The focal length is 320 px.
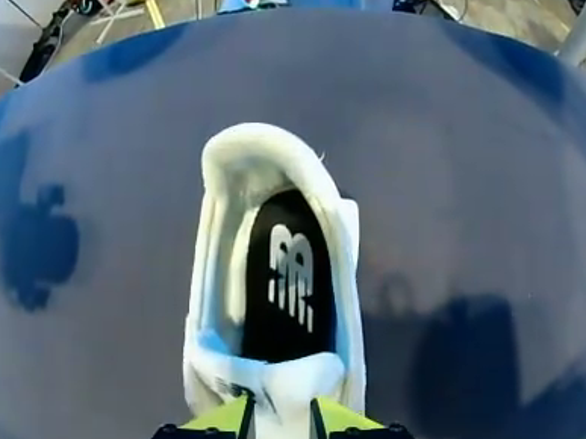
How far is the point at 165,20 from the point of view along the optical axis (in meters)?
1.366

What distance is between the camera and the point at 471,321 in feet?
0.655

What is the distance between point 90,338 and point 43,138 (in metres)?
0.252

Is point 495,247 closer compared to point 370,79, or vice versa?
point 495,247

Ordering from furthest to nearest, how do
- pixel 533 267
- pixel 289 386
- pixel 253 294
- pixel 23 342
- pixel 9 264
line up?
1. pixel 9 264
2. pixel 23 342
3. pixel 533 267
4. pixel 253 294
5. pixel 289 386

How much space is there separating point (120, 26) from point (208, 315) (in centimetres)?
200.2

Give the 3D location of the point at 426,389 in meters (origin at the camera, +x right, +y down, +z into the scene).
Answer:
(0.098, 0.118, 0.192)

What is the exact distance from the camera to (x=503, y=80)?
24.4cm

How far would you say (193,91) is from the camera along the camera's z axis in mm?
273

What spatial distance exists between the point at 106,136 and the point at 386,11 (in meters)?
0.310

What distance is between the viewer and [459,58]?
0.254 meters

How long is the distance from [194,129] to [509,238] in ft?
0.896

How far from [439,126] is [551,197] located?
4.71 inches

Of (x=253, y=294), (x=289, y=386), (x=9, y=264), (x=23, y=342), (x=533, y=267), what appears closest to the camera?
(x=289, y=386)

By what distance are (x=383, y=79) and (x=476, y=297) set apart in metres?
0.192

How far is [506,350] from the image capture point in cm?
19.0

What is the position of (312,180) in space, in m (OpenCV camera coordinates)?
(0.007, -0.014, 0.116)

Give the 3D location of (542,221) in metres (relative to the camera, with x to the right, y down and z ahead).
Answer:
(0.209, -0.009, 0.210)

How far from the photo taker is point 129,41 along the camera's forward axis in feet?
1.014

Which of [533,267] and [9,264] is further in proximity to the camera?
[9,264]

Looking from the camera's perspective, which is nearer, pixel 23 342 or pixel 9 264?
pixel 23 342

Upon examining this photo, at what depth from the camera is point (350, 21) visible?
275 millimetres

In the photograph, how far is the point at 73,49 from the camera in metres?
1.456
